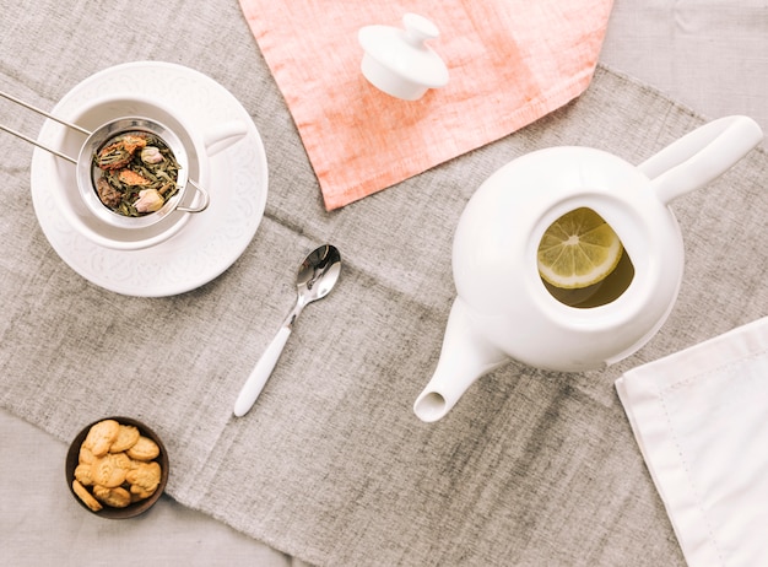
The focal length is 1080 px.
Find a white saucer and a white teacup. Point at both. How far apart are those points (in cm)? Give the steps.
White saucer: at (203, 228), depth ~ 70.2 cm
White teacup: at (144, 226), depth ~ 67.1 cm
Difference in the image plane ~ 3.1 cm
Depth difference = 70.2 - 67.1 = 3.1 cm
Distance = sqrt(difference in the image plane**2 + depth difference**2) = sqrt(3.1**2 + 3.1**2) = 4.4 cm
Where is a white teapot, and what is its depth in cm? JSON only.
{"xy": [517, 281], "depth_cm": 59.0}
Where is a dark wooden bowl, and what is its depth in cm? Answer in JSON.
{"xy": [136, 505], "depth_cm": 73.2}
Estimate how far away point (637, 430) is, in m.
0.75
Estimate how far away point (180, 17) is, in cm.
74.3
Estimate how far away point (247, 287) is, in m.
0.74
